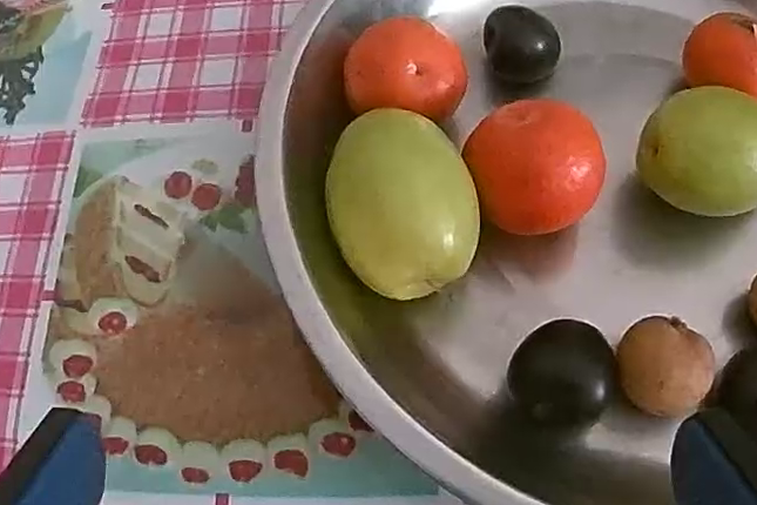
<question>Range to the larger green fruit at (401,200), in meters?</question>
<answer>0.176 meters</answer>
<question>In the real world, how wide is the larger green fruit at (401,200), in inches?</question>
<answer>1.5 inches</answer>
